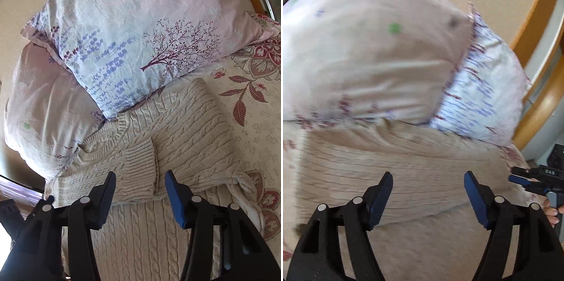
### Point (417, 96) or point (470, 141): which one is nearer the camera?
point (417, 96)

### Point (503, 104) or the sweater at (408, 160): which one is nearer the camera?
the sweater at (408, 160)

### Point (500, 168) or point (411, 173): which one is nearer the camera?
point (411, 173)

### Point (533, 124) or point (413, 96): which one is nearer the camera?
point (413, 96)

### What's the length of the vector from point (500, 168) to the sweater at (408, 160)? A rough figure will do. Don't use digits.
twenty-nine centimetres

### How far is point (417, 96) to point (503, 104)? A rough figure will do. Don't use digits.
twenty-nine centimetres

